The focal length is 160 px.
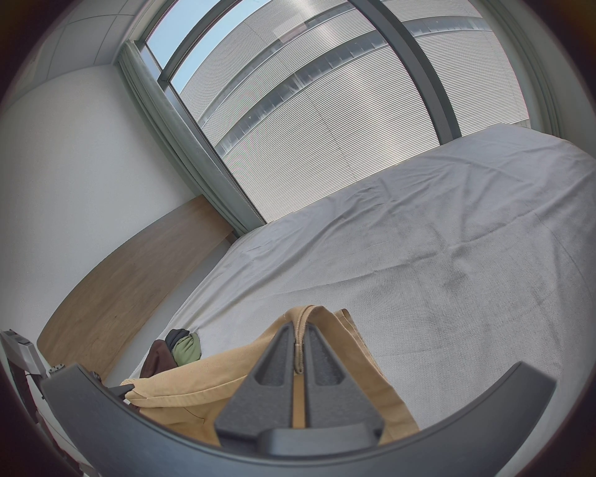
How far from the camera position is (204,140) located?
101.0 centimetres

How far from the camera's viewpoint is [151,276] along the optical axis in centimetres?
68.8

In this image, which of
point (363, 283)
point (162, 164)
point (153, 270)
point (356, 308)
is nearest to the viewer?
point (356, 308)

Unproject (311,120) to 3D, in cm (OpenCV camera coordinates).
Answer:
(7.9, -67.7, 79.9)

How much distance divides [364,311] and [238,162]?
3.882ft

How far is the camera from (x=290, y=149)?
0.918 m

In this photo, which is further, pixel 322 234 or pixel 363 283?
pixel 322 234

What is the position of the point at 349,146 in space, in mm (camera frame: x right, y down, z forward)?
(296, -530, 821)

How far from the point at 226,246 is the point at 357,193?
39.57 inches

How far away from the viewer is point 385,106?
2.136ft

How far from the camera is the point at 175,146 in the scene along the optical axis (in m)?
0.912

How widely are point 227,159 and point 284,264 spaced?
3.288 feet

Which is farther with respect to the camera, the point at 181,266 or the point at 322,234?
the point at 181,266

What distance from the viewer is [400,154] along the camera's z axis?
0.757 metres

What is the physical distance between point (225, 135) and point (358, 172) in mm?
953

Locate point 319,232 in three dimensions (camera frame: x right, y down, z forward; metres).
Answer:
(0.073, -0.021, 0.526)

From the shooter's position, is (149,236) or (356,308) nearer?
(356,308)

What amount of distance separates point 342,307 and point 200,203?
4.088 ft

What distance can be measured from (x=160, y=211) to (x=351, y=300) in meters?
1.246

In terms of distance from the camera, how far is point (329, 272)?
348mm

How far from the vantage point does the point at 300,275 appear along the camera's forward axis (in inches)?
15.87

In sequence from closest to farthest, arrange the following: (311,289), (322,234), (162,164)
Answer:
1. (311,289)
2. (322,234)
3. (162,164)

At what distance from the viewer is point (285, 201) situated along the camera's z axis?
1.105 metres
